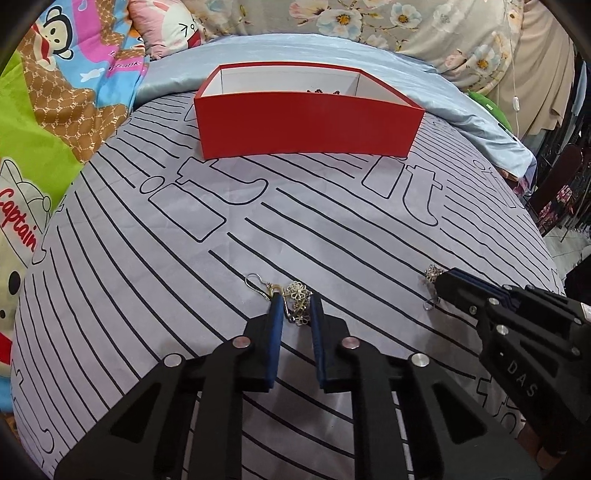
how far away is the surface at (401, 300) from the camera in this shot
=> roughly 134 millimetres
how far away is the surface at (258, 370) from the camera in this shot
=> roughly 68 millimetres
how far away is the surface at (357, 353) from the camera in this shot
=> roughly 71 millimetres
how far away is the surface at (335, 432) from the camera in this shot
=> roughly 84 millimetres
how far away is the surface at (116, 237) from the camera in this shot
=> roughly 140 millimetres
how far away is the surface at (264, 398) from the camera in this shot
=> roughly 94 millimetres
